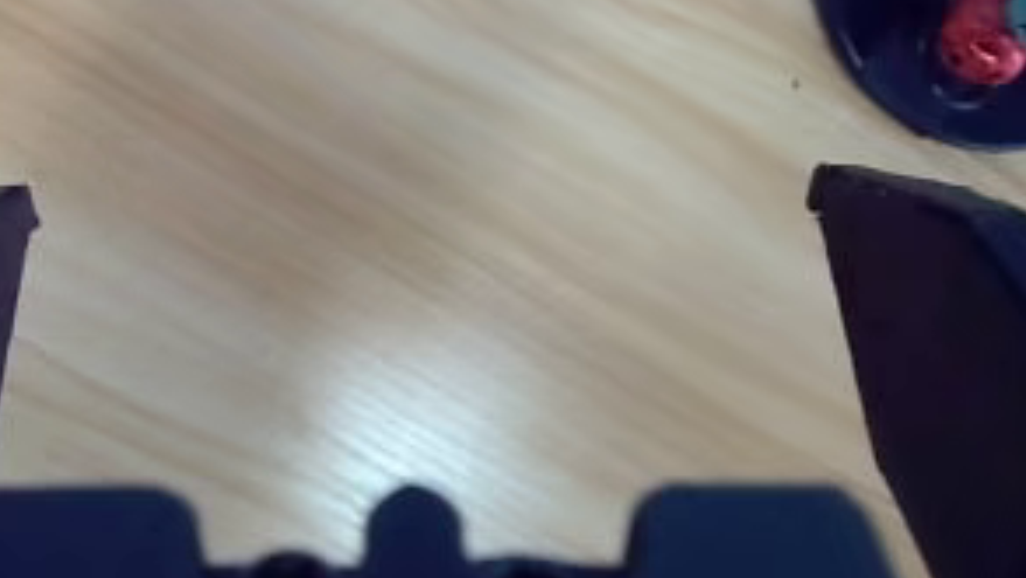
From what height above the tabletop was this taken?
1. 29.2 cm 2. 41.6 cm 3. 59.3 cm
1
